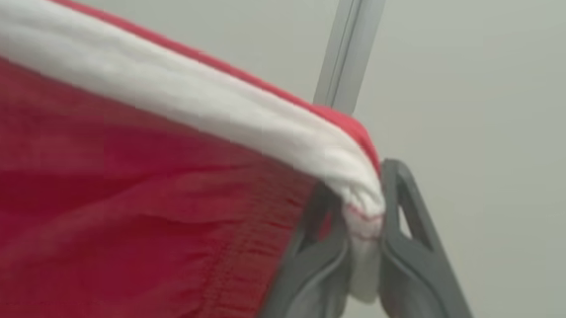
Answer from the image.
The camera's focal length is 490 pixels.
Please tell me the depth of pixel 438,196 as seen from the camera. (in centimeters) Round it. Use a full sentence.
The depth of pixel 438,196 is 65 centimeters.
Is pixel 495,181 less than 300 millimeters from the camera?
No
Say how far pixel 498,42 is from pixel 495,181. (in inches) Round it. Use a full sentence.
The estimated distance from pixel 495,181 to pixel 498,42 is 7 inches.
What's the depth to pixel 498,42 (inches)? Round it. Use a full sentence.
The distance from the camera to pixel 498,42 is 24 inches.
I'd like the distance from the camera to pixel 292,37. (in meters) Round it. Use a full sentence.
The depth of pixel 292,37 is 0.70 meters.
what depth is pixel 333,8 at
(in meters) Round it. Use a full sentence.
The camera sees pixel 333,8 at a depth of 0.67 meters.
